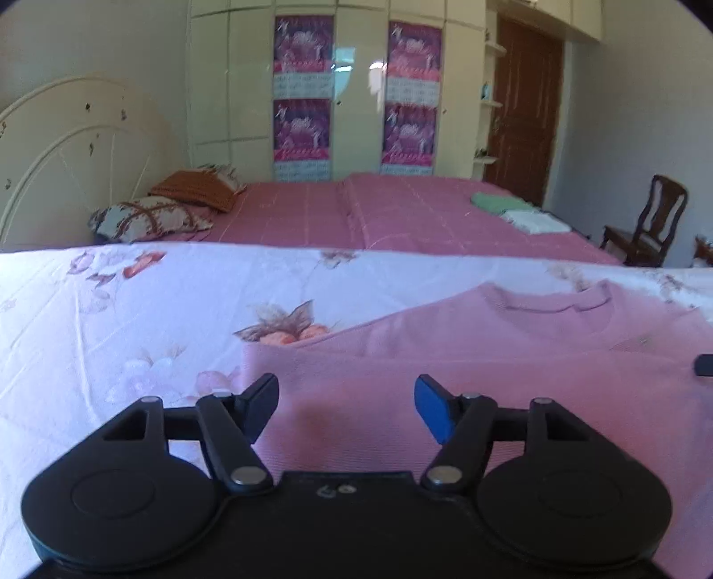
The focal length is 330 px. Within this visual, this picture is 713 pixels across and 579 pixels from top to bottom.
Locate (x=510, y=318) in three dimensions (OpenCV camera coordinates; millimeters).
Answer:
(127, 12, 239)

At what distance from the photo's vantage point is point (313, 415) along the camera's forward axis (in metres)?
0.16

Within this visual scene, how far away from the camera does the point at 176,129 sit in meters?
1.58

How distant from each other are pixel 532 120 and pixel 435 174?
1370mm

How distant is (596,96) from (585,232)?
133.5 centimetres

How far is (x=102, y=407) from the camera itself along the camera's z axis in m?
0.15

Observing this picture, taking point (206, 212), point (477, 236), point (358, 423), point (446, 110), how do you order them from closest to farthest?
point (358, 423) → point (477, 236) → point (206, 212) → point (446, 110)

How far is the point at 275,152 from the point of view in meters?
2.00

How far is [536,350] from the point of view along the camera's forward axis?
0.691 feet

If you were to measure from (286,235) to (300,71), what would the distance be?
1.40 metres

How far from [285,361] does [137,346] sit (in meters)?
0.11

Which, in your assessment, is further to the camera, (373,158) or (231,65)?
(373,158)

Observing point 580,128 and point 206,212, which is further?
point 580,128

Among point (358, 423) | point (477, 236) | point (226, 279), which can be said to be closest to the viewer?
point (358, 423)

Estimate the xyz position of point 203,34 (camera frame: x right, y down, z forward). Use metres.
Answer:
(-0.918, -1.694, 1.429)

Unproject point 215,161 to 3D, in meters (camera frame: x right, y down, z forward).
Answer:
(-0.888, -0.948, 1.946)

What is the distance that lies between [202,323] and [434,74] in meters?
2.35

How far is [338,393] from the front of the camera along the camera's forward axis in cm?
17.5

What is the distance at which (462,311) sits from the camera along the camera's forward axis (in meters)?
0.24

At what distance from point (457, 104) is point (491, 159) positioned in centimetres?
66.1

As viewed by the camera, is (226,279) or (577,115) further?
(577,115)

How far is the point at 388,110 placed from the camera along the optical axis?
194.5cm

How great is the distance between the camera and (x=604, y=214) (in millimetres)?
2241
